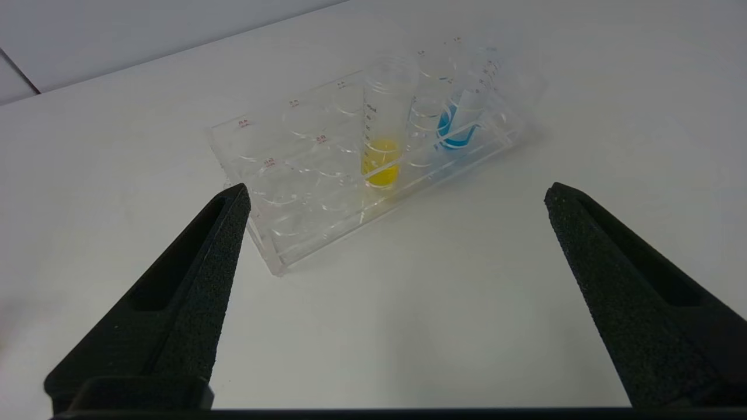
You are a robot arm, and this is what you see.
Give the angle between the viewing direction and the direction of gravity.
About 30°
